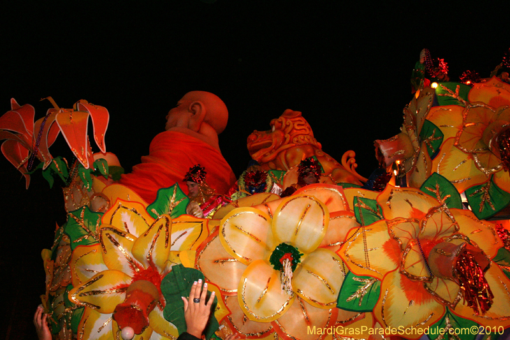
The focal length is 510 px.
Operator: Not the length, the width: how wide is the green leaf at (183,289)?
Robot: About 29 cm across.
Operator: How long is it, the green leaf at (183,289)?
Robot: About 47 cm, I think.
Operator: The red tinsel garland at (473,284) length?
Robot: Probably 35 cm.
